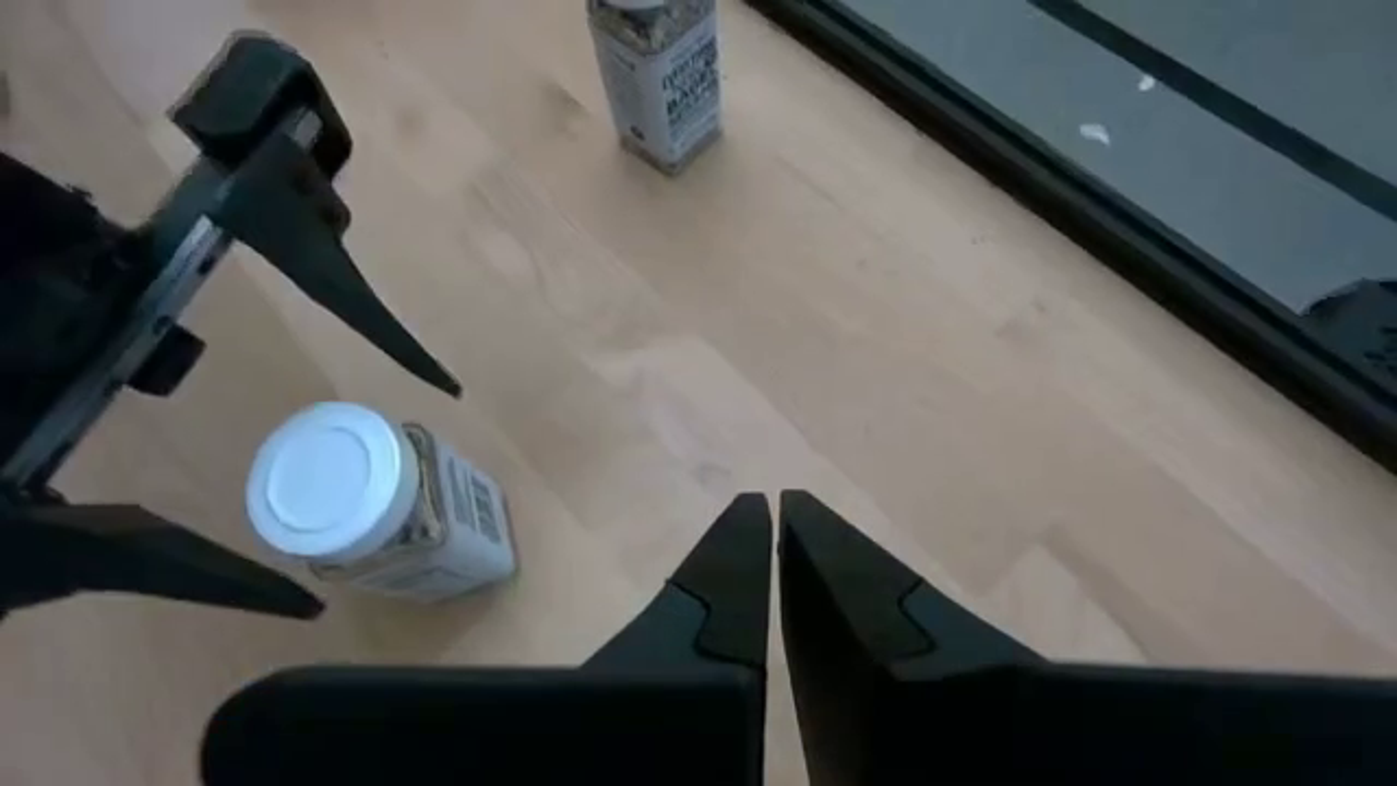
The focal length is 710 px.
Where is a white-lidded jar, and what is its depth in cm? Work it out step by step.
Pixel: (372, 503)
Edge pixels: (360, 585), (414, 424)
Apparent size = sqrt((414 - 360)^2 + (585 - 424)^2) = 170 px
Physical size ≈ 5.0 cm
Distance = focal length * physical size / apparent size = 710 * 5.0 / 170 = 20.9 cm
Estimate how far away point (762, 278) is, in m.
0.331
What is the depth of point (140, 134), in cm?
39.3
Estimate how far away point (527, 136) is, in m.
0.373
